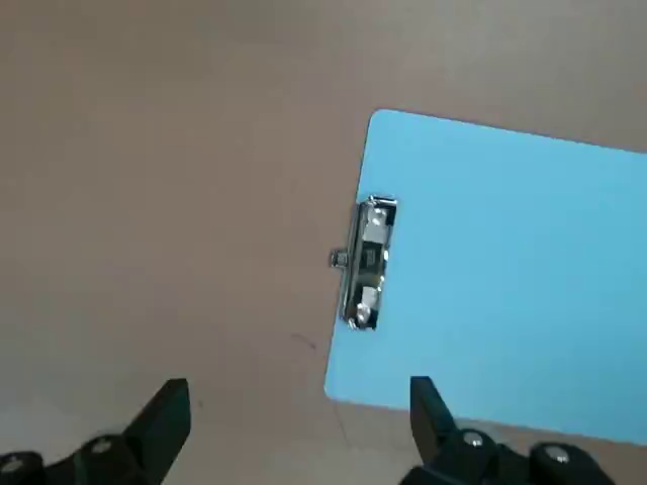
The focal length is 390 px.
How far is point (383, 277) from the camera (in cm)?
28.6
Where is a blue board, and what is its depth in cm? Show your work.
Pixel: (516, 292)
Edge pixels: (485, 419), (526, 133)
Apparent span = √((526 − 485)² + (419 − 133)²) = 289 px
True span ≈ 22.0 cm
Depth = focal length × true span ÷ apparent span = 390 × 22.0 ÷ 289 = 29.7 cm
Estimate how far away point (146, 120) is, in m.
0.274
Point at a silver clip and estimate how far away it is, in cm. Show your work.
Pixel: (362, 260)
Edge pixels: (348, 323), (370, 197)
Apparent span = √((370 − 348)² + (323 − 197)²) = 128 px
True span ≈ 9.4 cm
Depth = focal length × true span ÷ apparent span = 390 × 9.4 ÷ 128 = 28.6 cm
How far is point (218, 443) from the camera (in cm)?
30.9
